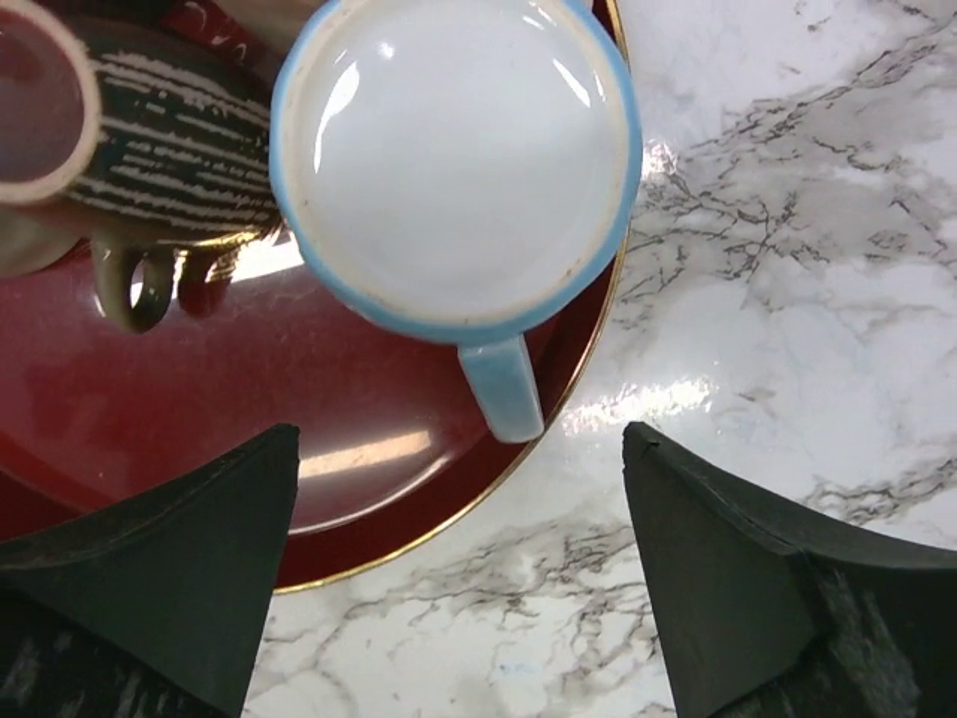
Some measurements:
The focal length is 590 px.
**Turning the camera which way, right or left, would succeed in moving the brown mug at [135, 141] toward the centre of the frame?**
left

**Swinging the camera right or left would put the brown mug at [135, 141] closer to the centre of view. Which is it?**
left

